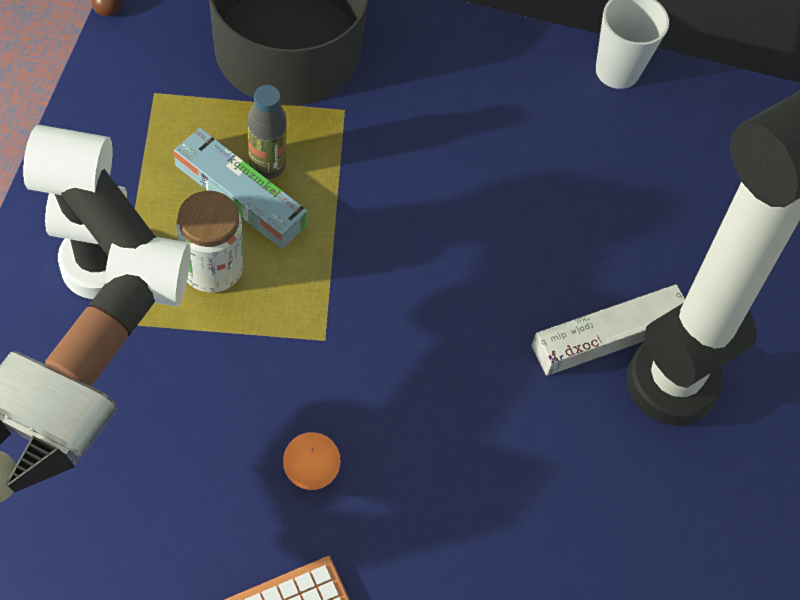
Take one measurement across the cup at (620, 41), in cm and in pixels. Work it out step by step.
Real size ≈ 7.1 cm
Opposite edges: (600, 39), (656, 47)
Size in the image = √((656 - 600)² + (47 - 39)²) = 57 px
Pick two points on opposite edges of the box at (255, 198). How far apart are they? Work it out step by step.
Real size ≈ 18.3 cm
Opposite edges: (183, 143), (298, 232)
Size in the image = √((298 - 183)² + (232 - 143)²) = 145 px
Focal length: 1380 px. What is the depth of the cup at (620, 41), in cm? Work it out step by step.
Distance = focal length × real size / size in the image = 1380 × 7.1 / 57 = 171.9 cm
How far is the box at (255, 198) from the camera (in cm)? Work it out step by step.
Distance = focal length × real size / size in the image = 1380 × 18.3 / 145 = 174.2 cm
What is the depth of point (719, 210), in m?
1.760
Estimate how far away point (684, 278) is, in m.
1.708
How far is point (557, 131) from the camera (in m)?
1.798
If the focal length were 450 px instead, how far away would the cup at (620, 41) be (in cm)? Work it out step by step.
Distance = focal length × real size / size in the image = 450 × 7.1 / 57 = 56.1 cm
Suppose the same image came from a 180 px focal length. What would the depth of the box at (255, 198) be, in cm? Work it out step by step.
Distance = focal length × real size / size in the image = 180 × 18.3 / 145 = 22.7 cm
